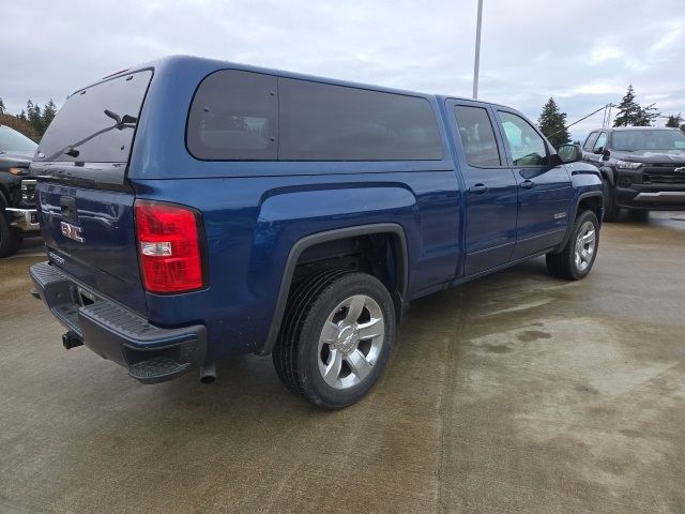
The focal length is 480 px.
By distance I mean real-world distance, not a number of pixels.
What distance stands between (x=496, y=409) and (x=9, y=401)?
9.55 feet

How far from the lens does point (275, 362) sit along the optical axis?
260cm

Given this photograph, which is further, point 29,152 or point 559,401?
point 29,152

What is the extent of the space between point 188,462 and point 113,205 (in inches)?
50.5

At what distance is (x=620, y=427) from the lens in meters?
2.55

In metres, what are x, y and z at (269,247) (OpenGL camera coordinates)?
(-0.34, 0.04, -2.22)

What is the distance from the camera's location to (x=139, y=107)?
2.13 m

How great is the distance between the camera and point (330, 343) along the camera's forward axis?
8.71ft

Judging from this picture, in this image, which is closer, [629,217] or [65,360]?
[65,360]

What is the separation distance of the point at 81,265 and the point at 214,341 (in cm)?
97

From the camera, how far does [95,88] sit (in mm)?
2803

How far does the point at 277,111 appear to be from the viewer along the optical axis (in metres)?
2.40

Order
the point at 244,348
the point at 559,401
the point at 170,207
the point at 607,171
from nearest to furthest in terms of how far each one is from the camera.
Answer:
the point at 170,207
the point at 244,348
the point at 559,401
the point at 607,171

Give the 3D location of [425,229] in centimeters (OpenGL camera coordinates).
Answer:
(54, 18, -310)

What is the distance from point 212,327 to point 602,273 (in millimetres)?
5063

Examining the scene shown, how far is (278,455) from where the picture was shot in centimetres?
238

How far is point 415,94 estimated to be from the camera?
3316 millimetres

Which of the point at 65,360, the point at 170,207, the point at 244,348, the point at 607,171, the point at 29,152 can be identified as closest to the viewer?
the point at 170,207

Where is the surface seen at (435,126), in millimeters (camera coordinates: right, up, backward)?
(656, 921, -3383)

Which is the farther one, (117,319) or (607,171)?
(607,171)

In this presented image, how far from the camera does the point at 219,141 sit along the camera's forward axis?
2.16 metres

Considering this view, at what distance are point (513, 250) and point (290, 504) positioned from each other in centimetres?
293

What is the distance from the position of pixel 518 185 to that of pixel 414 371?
1862mm
